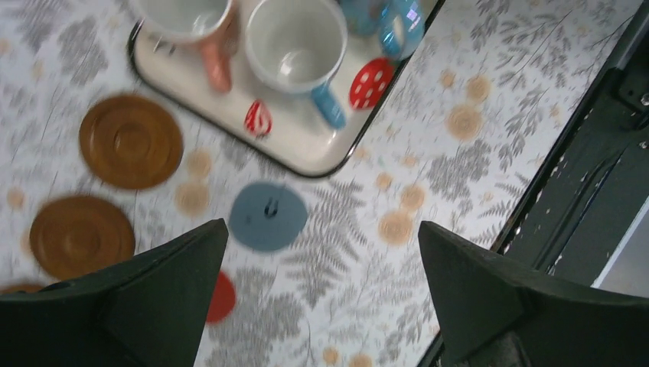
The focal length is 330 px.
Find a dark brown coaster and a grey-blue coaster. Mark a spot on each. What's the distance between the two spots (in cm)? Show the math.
Dark brown coaster: at (129, 133), depth ≈ 36.2 cm
Grey-blue coaster: at (269, 214), depth ≈ 38.0 cm
Offset across the image ≈ 17.7 cm
Depth offset = 38.0 − 36.2 = 1.8 cm
Distance = √(offset across the image² + depth offset²) = √(17.7² + 1.8²) = 17.8 cm
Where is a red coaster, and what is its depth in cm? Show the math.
Position in the image: (223, 296)
Opposite edges: (217, 322), (229, 279)
Size in pixels = √((229 − 217)² + (322 − 279)²) = 45 px
Actual size ≈ 5.4 cm
Distance from the camera = focal length × actual size ÷ size in pixels = 330 × 5.4 ÷ 45 = 39.6 cm
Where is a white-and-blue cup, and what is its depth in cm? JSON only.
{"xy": [296, 28], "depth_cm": 30.8}
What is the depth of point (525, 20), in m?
0.378
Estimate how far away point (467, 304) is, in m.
0.098
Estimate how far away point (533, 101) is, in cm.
38.5
